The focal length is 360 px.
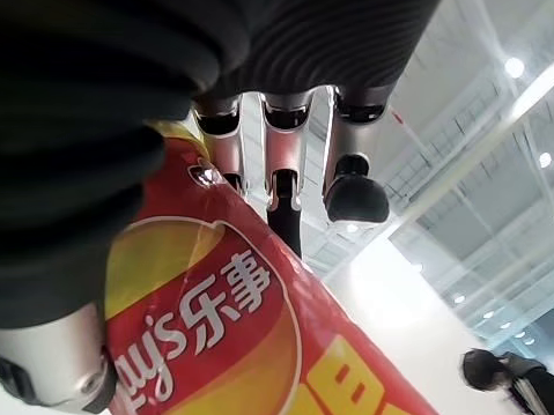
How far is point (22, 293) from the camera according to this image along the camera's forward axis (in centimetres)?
5.9

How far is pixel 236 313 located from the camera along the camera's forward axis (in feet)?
0.29

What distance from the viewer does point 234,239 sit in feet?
0.31

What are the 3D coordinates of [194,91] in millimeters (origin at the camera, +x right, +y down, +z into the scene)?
(-15, -21, 67)

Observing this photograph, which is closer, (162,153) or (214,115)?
(162,153)

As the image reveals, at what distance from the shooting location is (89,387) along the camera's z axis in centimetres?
7.9

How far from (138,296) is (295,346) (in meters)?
0.04

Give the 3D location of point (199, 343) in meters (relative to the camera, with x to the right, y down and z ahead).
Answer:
(-0.019, 0.034, 0.088)

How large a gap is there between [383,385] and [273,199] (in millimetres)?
90

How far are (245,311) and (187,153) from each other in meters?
0.06

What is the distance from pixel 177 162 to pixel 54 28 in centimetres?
6.6

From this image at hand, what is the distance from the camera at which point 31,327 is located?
0.208ft

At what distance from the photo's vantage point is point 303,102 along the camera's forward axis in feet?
0.40

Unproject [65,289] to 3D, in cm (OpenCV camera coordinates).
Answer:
(-3.9, 1.5, 6.5)

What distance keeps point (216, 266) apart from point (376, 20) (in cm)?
6.2

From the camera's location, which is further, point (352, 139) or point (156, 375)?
point (352, 139)

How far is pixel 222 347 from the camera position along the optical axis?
0.09 m

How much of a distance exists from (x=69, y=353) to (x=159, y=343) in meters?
0.02

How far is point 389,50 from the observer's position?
0.08 metres

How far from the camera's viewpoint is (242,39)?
6.4cm

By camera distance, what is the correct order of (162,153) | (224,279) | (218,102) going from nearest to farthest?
(162,153)
(224,279)
(218,102)

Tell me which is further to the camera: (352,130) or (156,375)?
(352,130)

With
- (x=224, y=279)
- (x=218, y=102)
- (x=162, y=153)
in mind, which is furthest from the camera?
(x=218, y=102)
